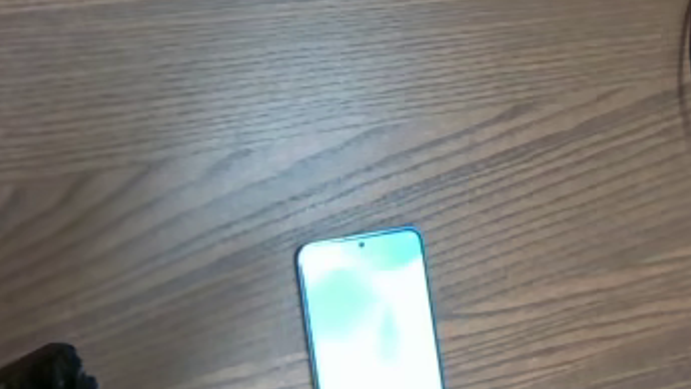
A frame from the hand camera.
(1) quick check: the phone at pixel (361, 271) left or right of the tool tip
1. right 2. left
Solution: 2
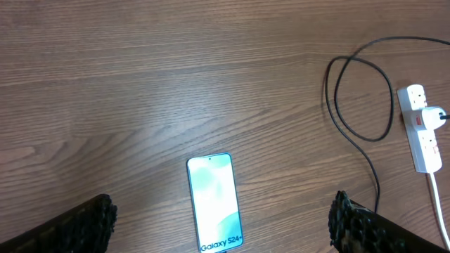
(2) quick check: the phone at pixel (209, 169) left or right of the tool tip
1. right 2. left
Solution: 2
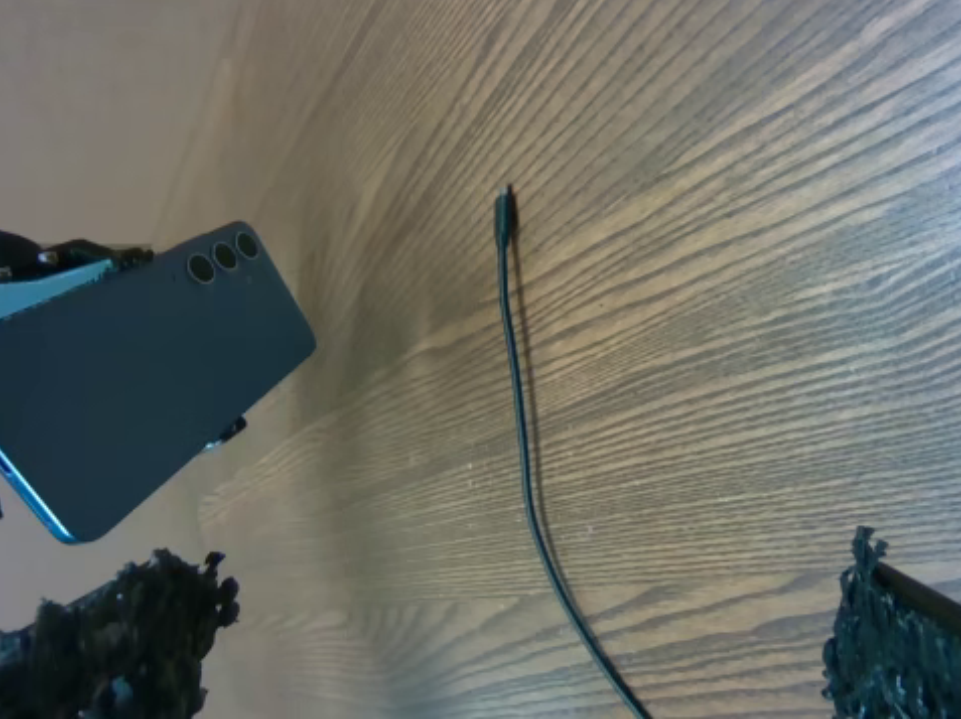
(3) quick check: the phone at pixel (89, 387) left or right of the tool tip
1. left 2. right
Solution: 1
